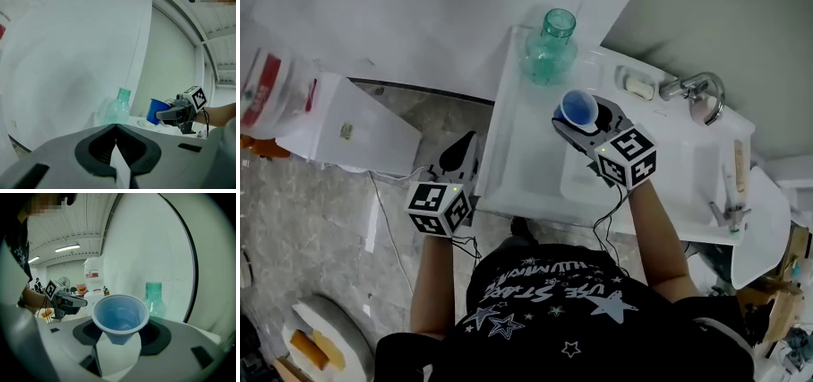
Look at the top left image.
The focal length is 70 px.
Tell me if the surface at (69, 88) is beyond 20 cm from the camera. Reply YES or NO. YES
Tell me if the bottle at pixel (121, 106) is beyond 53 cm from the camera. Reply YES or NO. NO
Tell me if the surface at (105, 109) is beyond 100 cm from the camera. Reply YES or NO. NO
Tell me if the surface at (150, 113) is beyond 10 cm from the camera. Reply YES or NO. YES
